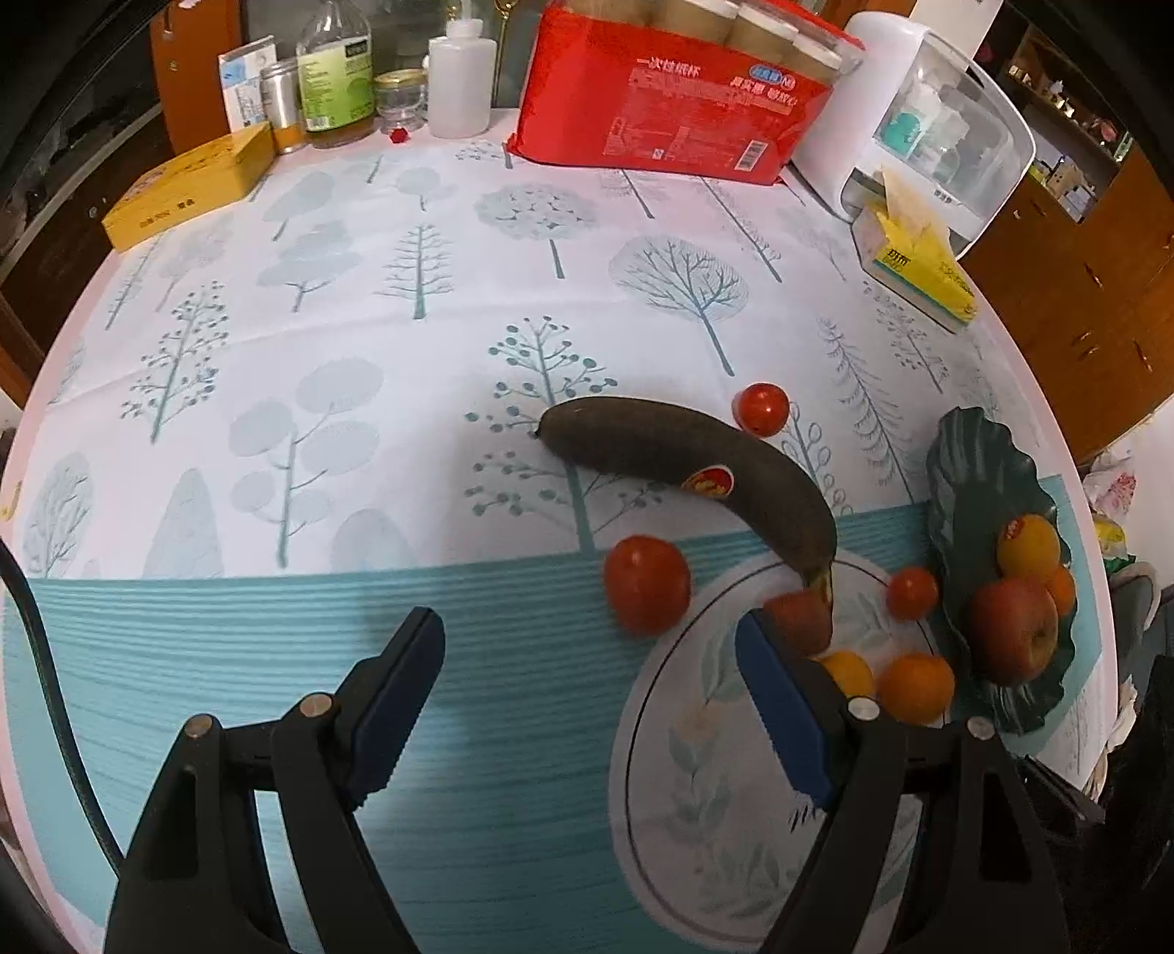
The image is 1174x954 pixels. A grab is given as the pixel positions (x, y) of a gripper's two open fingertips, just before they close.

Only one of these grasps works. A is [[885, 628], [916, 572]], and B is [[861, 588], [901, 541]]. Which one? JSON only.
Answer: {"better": "A", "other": "slips"}

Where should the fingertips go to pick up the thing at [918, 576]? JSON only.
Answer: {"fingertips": [[867, 578], [930, 619]]}

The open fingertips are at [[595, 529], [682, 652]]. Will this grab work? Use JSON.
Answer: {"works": true}

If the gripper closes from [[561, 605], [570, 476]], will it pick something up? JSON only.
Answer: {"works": false, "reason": "misses"}

